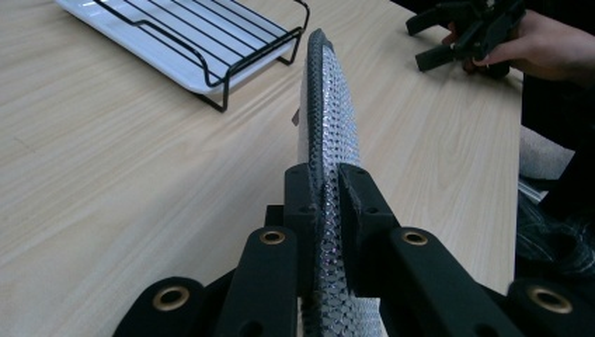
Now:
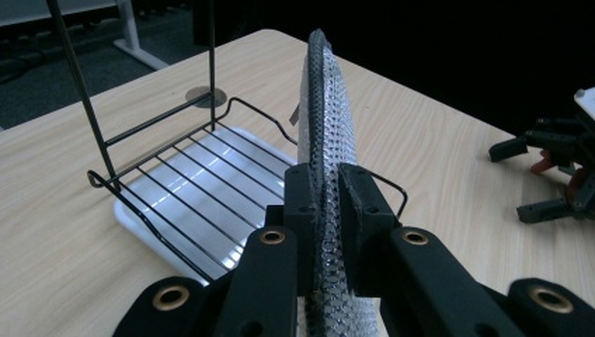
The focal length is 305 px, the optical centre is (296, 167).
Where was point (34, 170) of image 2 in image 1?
out of view
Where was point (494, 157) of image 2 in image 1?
[411, 30]
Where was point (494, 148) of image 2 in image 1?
[410, 20]
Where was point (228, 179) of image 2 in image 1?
[164, 5]
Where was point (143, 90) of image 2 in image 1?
out of view
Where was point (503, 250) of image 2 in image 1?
[397, 82]
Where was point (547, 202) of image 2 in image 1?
[437, 47]
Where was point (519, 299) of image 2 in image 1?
on the gripper
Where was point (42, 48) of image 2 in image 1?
out of view
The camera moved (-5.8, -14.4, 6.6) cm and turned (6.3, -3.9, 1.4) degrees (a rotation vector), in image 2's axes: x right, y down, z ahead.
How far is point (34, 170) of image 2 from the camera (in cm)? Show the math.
In image 1: out of view, so can't triangulate
Estimated depth ≈ 26.0 cm
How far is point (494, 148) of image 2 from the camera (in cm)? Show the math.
In image 1: (410, 20)
Lens distortion: small
Without the rotation = (410, 20) rotated by (-6.3, 3.9, -1.4) degrees = (425, 53)
Shift in y = 53 - 148 = -95 px
Pixels from centre = 53 - 167 = -114 px
Depth = (focal length × move down - pixels from centre × move ahead) / shift = (305 × (-14.4) - (-114) × 6.6) / (-95) = (-4392 - (-752.4)) / (-95) = -3639.6 / (-95) = 38.3 cm
